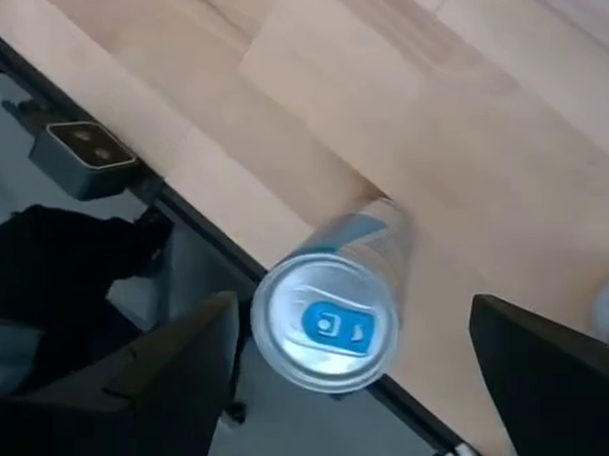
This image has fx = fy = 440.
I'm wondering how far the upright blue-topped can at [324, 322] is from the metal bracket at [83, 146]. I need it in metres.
Around 0.202m
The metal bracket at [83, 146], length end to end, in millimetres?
Around 88mm
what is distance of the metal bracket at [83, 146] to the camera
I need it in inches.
Around 10.6in
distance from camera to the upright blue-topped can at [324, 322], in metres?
Around 0.159m
